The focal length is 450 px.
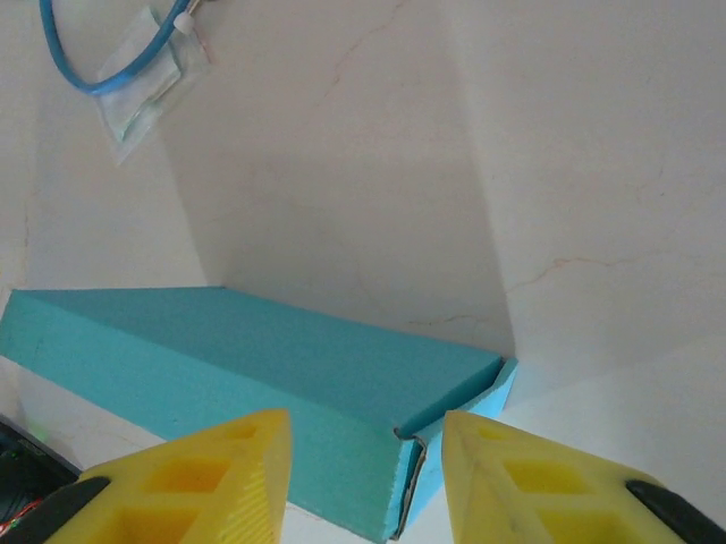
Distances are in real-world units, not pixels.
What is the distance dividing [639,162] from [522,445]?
0.549 feet

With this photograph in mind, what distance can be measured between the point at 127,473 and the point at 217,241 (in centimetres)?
26.3

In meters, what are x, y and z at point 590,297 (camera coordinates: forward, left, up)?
(0.200, -0.104, -0.012)

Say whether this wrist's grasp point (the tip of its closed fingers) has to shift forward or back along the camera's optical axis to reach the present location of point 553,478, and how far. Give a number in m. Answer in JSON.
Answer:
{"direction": "back", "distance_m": 0.022}

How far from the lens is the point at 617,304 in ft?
0.64

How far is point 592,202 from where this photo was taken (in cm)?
19.9

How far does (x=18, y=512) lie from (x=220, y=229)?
0.35 m

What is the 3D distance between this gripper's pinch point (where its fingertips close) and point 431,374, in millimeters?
87

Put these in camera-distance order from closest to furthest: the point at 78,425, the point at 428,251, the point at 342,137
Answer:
1. the point at 428,251
2. the point at 342,137
3. the point at 78,425

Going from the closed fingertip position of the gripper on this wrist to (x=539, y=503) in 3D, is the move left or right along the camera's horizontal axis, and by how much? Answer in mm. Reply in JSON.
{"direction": "right", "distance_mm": 23}

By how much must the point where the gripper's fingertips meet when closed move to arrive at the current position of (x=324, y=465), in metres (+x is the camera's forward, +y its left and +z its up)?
(0.037, 0.012, -0.024)

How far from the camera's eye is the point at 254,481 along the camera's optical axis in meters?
0.07

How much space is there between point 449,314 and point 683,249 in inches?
4.15

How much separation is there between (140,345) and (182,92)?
0.755 feet

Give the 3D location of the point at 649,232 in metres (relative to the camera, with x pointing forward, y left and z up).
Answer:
(0.189, -0.123, 0.017)

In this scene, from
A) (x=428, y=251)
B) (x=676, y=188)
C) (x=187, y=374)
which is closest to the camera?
(x=187, y=374)

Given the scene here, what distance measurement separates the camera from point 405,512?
5.04 inches

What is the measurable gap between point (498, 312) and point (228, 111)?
0.734ft

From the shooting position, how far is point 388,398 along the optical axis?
0.15 metres

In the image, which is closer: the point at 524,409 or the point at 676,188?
the point at 676,188

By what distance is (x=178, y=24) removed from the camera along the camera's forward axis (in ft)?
1.00

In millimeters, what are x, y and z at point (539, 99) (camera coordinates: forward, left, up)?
(209, -84, 82)

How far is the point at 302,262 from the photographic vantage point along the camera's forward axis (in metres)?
0.28

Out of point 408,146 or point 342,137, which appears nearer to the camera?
point 408,146

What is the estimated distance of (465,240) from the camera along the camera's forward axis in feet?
0.75

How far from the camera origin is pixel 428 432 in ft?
0.44

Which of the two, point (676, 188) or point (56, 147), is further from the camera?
point (56, 147)
